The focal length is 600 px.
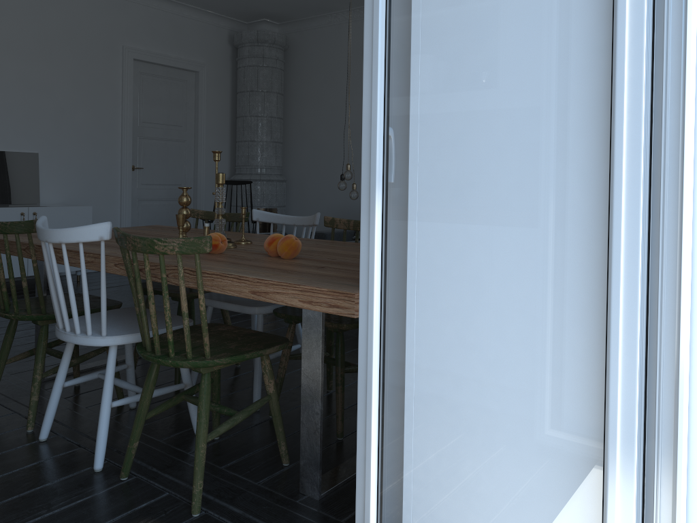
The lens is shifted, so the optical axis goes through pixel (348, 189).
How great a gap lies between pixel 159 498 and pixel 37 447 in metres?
0.65

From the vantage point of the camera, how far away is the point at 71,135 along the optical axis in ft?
20.3

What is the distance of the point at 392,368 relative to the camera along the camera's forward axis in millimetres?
15495

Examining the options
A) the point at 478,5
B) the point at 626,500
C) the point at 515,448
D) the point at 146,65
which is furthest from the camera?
the point at 478,5

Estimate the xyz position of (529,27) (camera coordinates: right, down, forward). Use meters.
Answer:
(4.99, -4.46, 16.47)

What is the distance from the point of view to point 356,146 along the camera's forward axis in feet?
24.0

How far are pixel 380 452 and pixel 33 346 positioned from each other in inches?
209

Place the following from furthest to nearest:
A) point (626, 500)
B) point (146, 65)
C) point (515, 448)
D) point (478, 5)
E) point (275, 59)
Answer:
point (478, 5) > point (515, 448) > point (275, 59) > point (146, 65) > point (626, 500)

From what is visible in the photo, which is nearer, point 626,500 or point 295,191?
point 626,500

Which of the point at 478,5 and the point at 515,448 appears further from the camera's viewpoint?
the point at 478,5

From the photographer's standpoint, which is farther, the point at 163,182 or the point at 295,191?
the point at 295,191

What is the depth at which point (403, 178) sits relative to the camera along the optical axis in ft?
54.3

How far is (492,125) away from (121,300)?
1353 centimetres

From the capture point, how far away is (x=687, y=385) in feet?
3.14

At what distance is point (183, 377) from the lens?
229 centimetres

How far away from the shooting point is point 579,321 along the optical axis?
1606 cm

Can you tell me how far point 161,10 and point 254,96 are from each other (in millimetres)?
1462

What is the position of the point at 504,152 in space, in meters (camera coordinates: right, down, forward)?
(4.35, -1.06, 16.77)

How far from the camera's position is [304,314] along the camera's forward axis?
6.20 ft

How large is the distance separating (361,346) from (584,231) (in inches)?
649

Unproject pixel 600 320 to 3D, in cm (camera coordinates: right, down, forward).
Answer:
(673, 348, 1599)

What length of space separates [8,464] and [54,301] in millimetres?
562

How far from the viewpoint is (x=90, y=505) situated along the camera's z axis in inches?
71.0
